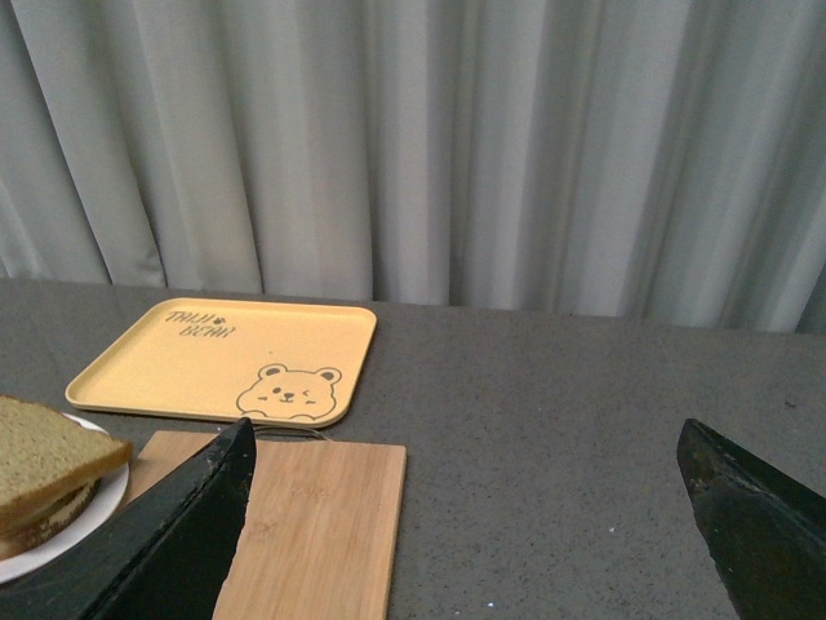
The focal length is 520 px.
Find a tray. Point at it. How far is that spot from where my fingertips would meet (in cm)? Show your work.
Where the fingertips would meet: at (454, 431), depth ~ 10.0 cm
Tray: at (279, 364), depth ~ 60.0 cm
Ahead = object depth - fingertip depth = 60.0 - 10.0 = 50.0 cm
Right of the fingertips ~ -16.5 cm
Down from the fingertips ~ 3.4 cm
Distance = sqrt(ahead**2 + right**2 + down**2) = sqrt(50.0**2 + (-16.5)**2 + 3.4**2) = 52.8 cm
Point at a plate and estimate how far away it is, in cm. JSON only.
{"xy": [101, 506], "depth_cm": 41.1}
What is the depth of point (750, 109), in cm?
57.0
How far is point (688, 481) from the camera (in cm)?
9.7
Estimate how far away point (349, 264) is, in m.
0.712
